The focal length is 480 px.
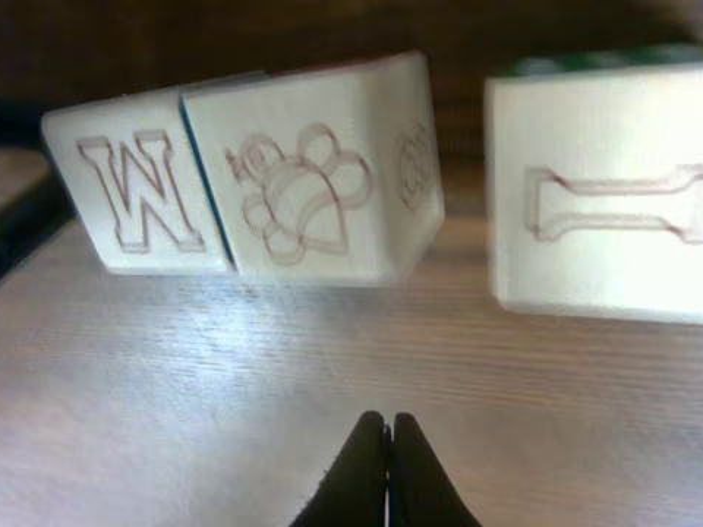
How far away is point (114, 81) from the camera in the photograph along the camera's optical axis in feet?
0.363

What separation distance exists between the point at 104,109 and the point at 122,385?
119mm

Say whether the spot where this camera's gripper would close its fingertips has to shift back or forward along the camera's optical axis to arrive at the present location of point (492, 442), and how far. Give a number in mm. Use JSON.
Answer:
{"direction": "forward", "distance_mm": 24}

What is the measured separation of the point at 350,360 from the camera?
12.4 cm

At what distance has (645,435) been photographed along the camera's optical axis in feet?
0.333

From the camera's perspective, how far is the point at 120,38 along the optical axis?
0.344ft

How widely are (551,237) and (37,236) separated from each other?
0.336 ft

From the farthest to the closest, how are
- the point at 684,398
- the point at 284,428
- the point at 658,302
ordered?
the point at 284,428 > the point at 684,398 > the point at 658,302

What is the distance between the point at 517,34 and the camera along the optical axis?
76mm

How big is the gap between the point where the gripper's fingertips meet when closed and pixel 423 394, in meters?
0.028

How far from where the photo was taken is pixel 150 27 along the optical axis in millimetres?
101

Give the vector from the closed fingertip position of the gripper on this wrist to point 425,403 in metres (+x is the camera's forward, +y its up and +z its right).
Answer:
(0.026, -0.001, 0.012)

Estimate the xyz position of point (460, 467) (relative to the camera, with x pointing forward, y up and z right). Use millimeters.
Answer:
(127, -56, 30)

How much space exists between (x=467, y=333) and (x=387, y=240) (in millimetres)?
48

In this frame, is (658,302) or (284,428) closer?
(658,302)

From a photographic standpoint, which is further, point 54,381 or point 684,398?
point 54,381

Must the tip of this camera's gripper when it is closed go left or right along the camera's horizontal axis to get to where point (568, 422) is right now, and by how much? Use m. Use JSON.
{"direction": "right", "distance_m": 0.044}

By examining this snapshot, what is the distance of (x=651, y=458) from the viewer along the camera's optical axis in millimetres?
104

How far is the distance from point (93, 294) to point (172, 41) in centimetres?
8.5

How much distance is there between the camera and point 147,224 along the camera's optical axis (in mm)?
84

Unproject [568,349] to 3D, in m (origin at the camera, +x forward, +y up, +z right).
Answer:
(0.099, -0.018, 0.047)

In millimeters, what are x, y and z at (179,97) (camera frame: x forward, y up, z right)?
(71, 24, -25)

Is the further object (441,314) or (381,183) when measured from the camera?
(441,314)

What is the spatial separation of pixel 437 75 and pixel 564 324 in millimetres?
56

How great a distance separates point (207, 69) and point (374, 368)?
79mm

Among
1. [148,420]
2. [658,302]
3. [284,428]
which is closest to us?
[658,302]

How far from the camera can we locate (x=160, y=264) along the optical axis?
0.088 meters
